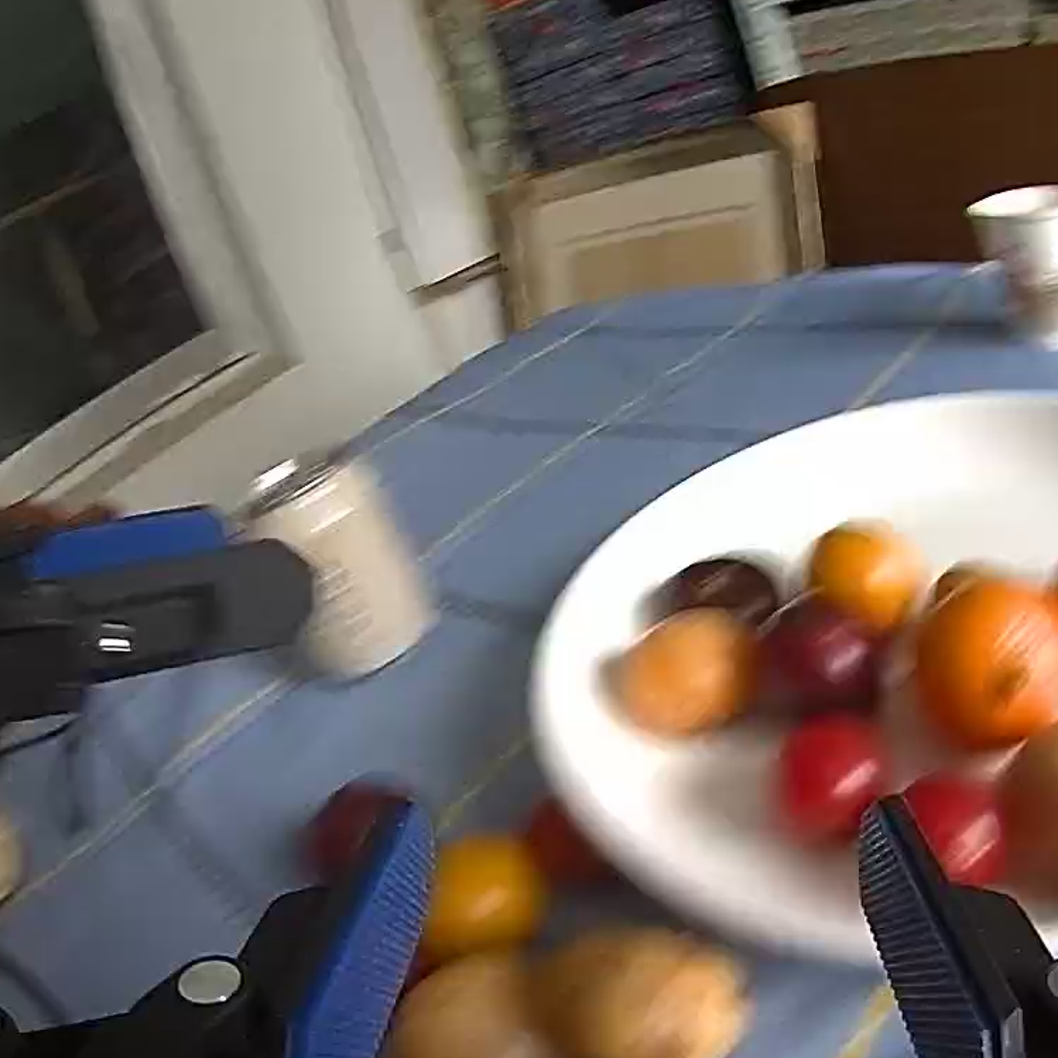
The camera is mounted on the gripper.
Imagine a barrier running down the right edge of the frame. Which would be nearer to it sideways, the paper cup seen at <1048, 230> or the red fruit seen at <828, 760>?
the paper cup
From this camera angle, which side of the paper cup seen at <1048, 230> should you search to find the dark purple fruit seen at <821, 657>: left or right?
left
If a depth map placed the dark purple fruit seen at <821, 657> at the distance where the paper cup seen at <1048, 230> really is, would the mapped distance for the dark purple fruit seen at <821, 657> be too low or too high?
too high
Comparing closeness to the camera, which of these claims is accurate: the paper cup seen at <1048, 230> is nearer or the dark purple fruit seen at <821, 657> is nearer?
the dark purple fruit is nearer
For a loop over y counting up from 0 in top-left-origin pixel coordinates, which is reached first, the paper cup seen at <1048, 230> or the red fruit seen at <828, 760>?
the paper cup
